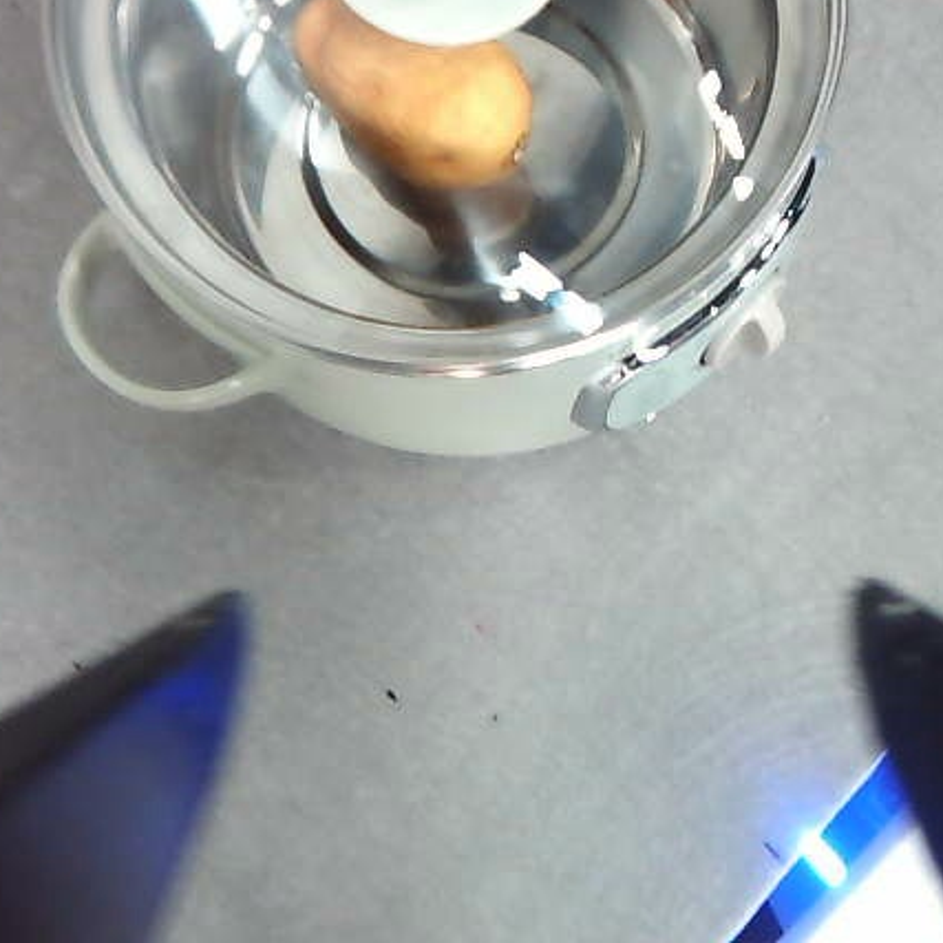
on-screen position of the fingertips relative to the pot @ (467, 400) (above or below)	Below
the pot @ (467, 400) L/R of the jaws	Left
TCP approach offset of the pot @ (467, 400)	18.1cm
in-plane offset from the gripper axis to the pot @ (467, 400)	2.6cm to the left, 3.4cm down
